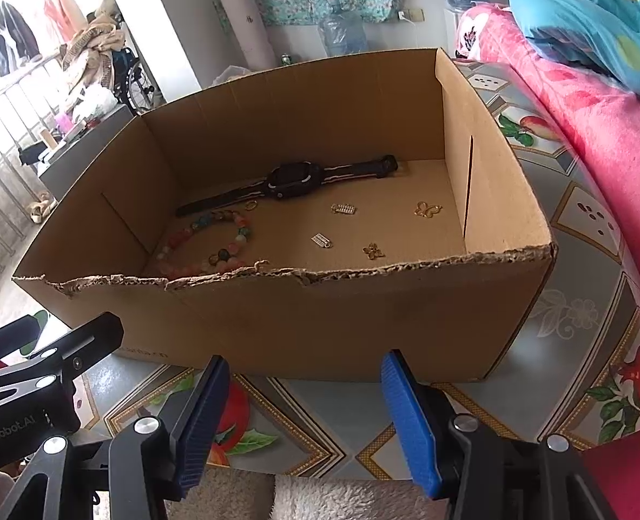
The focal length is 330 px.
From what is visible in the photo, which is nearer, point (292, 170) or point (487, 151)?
point (487, 151)

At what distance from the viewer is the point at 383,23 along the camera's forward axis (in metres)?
1.69

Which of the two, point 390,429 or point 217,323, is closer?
point 217,323

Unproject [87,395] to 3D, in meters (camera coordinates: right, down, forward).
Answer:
(-0.201, 0.115, 0.219)

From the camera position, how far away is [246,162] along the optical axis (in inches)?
13.13

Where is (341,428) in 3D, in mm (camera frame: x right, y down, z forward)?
(13, 95, 172)

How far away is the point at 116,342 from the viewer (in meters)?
0.14

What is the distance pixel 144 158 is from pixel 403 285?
311 mm

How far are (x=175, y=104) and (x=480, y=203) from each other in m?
0.29

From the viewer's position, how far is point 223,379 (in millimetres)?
107

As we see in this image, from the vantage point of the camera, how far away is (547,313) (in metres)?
0.17

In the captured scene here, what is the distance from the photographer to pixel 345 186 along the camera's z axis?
0.30m

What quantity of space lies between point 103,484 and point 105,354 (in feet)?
0.28

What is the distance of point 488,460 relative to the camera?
0.193 feet

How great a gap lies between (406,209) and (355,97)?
10.7cm

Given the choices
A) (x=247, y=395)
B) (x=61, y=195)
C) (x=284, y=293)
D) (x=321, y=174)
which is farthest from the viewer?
(x=61, y=195)

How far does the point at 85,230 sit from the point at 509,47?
71.7 cm

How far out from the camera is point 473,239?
202mm

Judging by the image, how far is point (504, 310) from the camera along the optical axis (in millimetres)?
107

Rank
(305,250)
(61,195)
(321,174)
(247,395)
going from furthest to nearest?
1. (61,195)
2. (321,174)
3. (305,250)
4. (247,395)

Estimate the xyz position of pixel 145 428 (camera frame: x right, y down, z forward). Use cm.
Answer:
(-4.4, 4.2, 6.8)

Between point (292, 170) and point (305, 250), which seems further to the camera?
point (292, 170)

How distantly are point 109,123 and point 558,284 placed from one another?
1.71 metres
